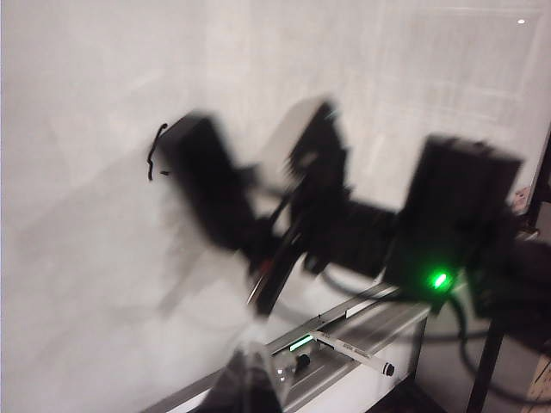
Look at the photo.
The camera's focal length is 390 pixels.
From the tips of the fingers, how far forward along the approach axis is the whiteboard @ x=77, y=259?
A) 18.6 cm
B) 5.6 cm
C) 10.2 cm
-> A
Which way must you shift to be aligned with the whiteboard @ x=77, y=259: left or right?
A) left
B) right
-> A
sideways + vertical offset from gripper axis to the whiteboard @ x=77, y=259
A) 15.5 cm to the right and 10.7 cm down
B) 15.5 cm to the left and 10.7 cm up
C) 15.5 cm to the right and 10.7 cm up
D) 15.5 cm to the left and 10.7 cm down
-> D
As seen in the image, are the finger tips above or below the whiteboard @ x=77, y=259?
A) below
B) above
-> A
